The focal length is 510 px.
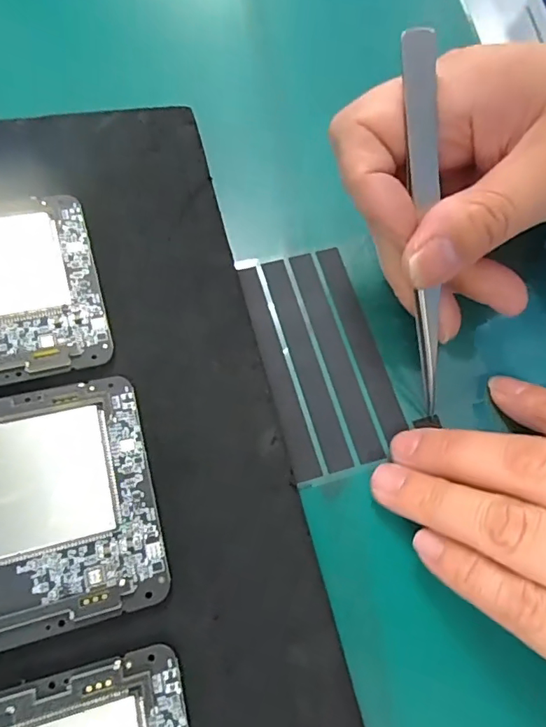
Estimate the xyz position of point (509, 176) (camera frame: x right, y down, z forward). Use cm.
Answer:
(7.2, -5.7, 15.5)

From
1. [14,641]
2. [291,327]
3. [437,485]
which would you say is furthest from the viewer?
[291,327]

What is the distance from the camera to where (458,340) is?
0.232 m

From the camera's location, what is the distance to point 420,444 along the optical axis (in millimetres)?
173

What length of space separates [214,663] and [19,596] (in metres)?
0.059

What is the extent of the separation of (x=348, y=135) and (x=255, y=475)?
11.4 centimetres

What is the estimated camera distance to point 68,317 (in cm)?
17.9

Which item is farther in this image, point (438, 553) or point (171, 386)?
point (171, 386)

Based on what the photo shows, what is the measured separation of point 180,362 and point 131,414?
25 millimetres

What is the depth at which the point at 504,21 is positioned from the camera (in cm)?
137.5

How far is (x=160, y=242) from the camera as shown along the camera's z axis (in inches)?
7.99

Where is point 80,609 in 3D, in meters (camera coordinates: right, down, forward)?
(-0.054, 0.069, 0.143)

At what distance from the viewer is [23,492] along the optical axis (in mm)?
152

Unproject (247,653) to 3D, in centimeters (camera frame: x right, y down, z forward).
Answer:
(-0.8, 8.5, 15.0)

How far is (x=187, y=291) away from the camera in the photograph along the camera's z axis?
7.72 inches

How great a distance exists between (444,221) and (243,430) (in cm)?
9.4

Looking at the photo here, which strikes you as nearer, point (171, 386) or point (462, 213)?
point (462, 213)

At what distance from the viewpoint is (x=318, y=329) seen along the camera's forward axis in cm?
20.6

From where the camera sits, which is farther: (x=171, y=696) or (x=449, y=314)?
(x=449, y=314)

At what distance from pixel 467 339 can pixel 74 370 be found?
16.6 cm

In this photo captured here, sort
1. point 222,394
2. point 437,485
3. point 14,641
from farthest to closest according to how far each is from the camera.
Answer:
point 222,394, point 437,485, point 14,641

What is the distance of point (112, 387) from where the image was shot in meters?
0.172

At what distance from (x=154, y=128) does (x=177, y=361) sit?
112mm
